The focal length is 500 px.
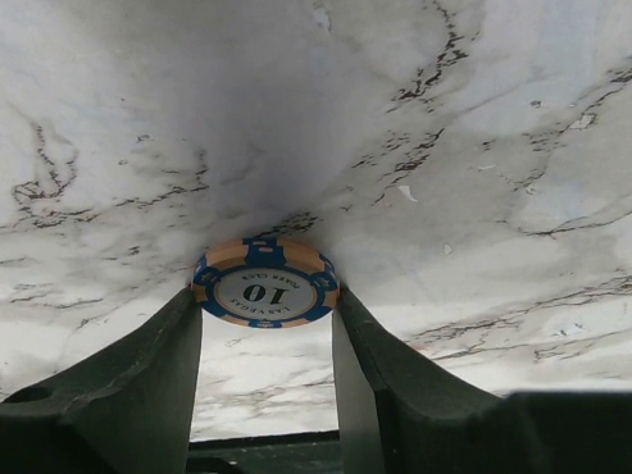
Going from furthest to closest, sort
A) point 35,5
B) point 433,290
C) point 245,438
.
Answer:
point 245,438 > point 433,290 > point 35,5

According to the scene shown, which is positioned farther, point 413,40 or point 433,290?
point 433,290

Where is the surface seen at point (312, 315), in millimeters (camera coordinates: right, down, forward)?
(-1, 23, 145)

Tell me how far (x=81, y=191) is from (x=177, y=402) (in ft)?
0.17

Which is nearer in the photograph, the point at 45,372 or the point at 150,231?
the point at 150,231

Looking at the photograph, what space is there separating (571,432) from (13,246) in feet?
0.44

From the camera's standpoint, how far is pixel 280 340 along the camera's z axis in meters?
0.17

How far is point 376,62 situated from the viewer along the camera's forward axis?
0.281 feet

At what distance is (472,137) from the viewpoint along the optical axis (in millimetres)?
100

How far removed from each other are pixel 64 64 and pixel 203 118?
0.083ft

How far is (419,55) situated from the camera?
0.278 feet

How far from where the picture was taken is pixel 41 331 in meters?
0.17

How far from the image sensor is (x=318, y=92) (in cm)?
9.0

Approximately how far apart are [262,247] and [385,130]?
0.04 metres

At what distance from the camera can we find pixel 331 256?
0.13m

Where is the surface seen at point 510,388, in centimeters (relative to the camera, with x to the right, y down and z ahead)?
(8.2, 6.4, 21.4)

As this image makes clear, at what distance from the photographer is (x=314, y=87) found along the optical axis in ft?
0.29

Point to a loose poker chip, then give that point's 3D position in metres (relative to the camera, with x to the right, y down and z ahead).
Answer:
(264, 286), at (-0.014, 0.013, 0.132)
